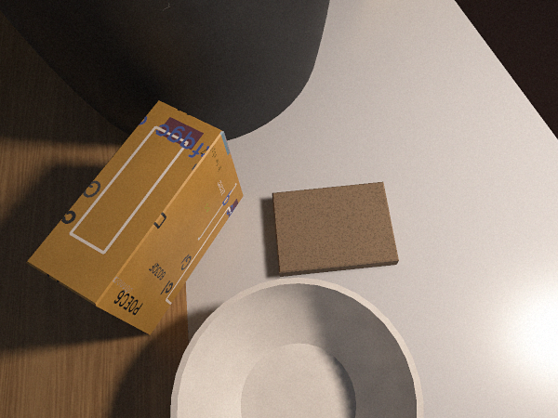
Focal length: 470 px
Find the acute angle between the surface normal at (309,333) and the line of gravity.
38 degrees.

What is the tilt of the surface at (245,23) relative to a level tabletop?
88 degrees.

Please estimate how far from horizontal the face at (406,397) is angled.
69 degrees.

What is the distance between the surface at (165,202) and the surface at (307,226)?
9.1 centimetres.

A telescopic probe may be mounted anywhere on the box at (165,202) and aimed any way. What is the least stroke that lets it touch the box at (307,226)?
1.8 centimetres.

